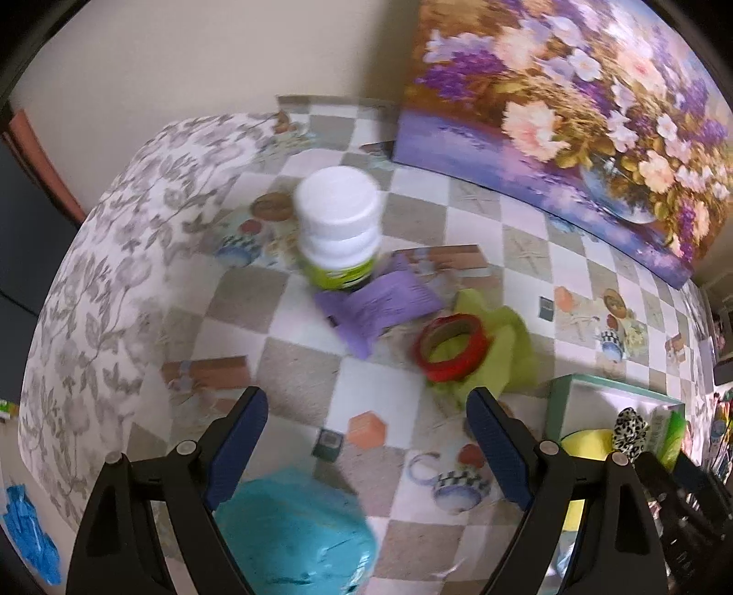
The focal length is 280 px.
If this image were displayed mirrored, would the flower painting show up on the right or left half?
left

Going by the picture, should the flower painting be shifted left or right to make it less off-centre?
left

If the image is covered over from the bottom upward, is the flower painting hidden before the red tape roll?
no

